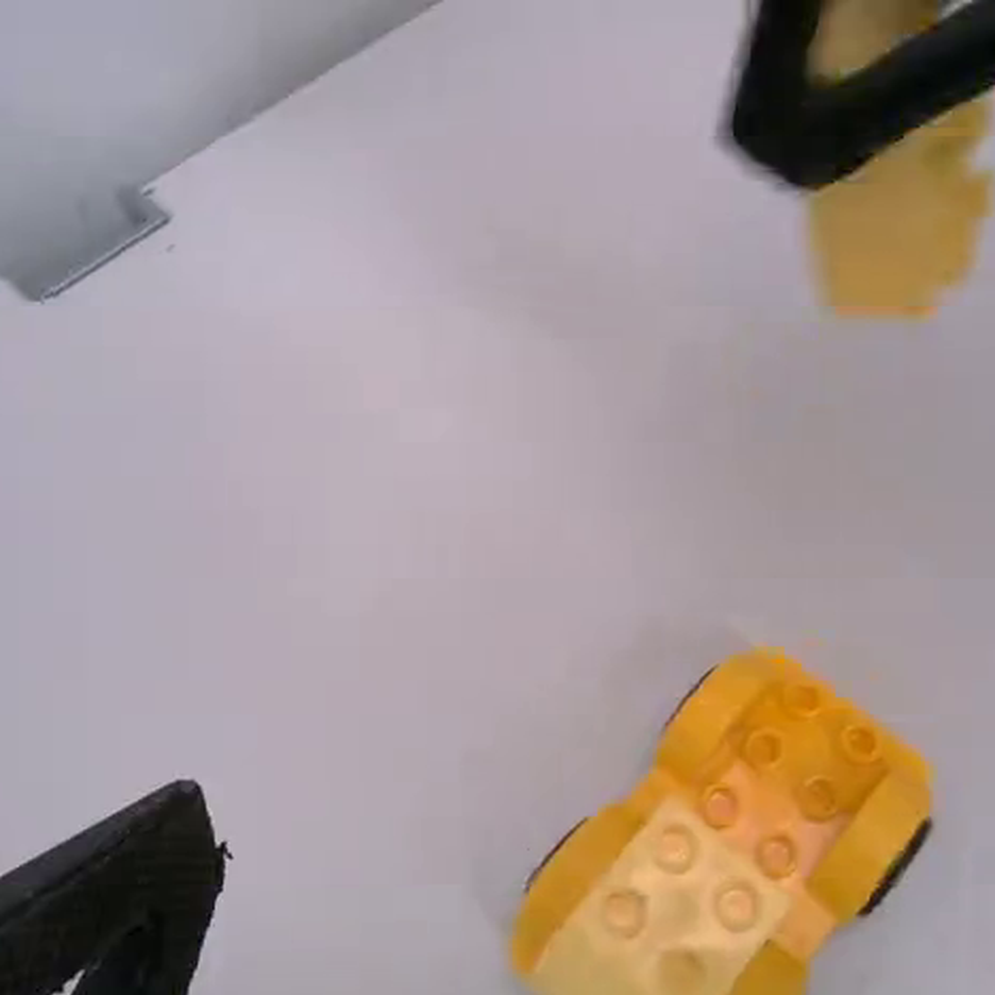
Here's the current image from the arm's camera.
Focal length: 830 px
Q: If the yellow toy car were pushed a little toward the right edge of the frame, would it get farther from the centre? Answer in JSON.
A: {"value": "yes"}
Q: If this were one lens of a stereo pair, which would show the smaller disparity between left and right images: the yellow toy car or the pale yellow curved block seen at 898,224? Answer in JSON.
A: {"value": "the yellow toy car"}
Q: If every pixel's x were replaced by width minus x, which side would the yellow toy car land on, right or left? Answer in JSON.
A: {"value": "left"}
Q: If a torch held at the camera lights two identical objects, which ends up lit more strongly, the pale yellow curved block seen at 898,224 or the yellow toy car? Answer in JSON.
A: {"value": "the pale yellow curved block"}
Q: Ranked by vertical place in the image, with rank 1 nearest the top edge, which of the pale yellow curved block seen at 898,224 or the yellow toy car has the higher-numbered rank? Answer in JSON.
A: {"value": "the yellow toy car"}
